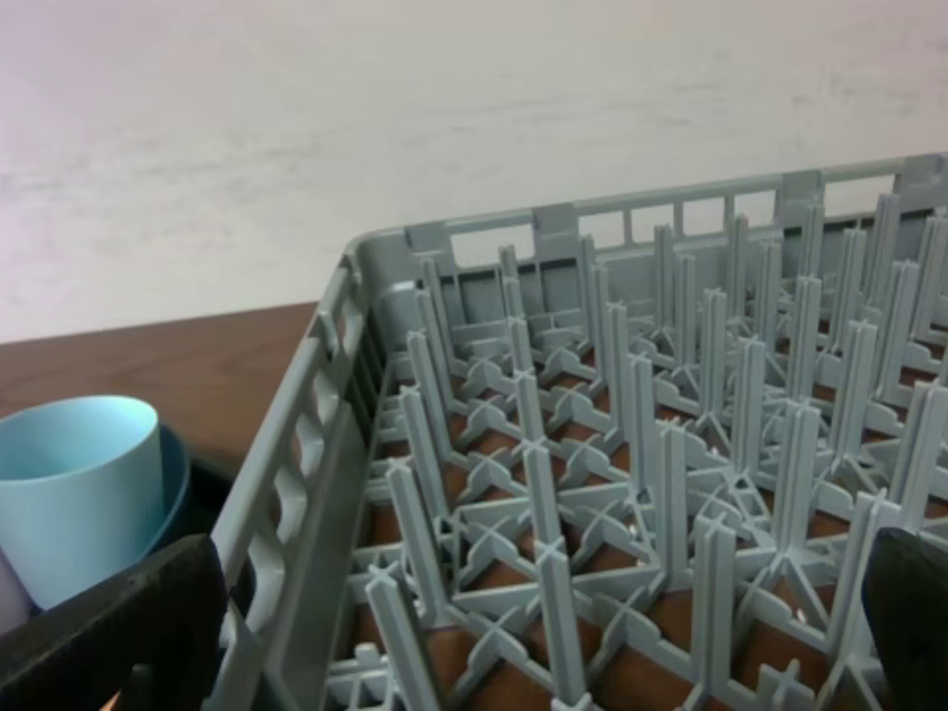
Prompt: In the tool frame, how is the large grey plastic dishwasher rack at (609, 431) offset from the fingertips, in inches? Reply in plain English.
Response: It's 1.5 inches right, 5.0 inches down and 9.9 inches forward.

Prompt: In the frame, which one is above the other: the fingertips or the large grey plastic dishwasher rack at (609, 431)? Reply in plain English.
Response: In the frame, the large grey plastic dishwasher rack at (609, 431) is above the fingertips.

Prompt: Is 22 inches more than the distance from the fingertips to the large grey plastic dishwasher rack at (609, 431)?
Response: Yes.

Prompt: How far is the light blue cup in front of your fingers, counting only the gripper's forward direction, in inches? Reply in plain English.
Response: The light blue cup is 5.3 inches ahead.

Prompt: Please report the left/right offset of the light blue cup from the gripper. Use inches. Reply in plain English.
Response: 7.8 inches left, approximately.

